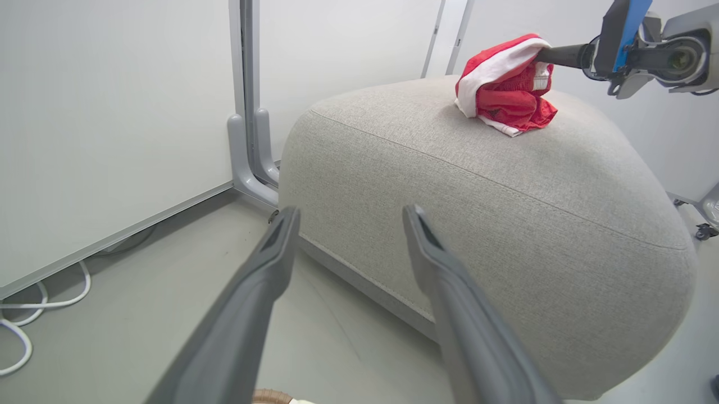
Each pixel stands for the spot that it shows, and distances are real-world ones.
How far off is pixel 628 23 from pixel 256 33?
60.5cm

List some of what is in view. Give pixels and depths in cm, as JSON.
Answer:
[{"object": "grey post", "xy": [247, 139], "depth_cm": 68.7}, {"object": "grey seat", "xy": [506, 197], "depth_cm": 29.4}]

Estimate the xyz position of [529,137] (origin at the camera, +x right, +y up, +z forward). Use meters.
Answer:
(0.225, 0.075, 0.360)

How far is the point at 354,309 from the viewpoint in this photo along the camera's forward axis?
52.3cm

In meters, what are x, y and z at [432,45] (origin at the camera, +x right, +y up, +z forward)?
(0.358, 0.728, 1.335)

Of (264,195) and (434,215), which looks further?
(264,195)

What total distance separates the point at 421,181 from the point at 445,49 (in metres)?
1.237

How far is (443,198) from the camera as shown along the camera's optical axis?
1.053 feet

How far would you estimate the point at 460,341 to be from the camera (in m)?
0.057

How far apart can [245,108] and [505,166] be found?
588mm

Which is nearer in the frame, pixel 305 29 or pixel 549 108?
pixel 549 108

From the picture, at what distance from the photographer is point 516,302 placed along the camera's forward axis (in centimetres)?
30.4

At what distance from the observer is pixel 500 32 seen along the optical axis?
1154 millimetres

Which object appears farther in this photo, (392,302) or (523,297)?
(392,302)

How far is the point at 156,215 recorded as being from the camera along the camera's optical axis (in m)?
0.542

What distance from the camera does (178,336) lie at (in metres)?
0.431

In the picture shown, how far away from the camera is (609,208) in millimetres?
271

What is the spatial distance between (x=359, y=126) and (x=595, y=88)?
3.793 feet
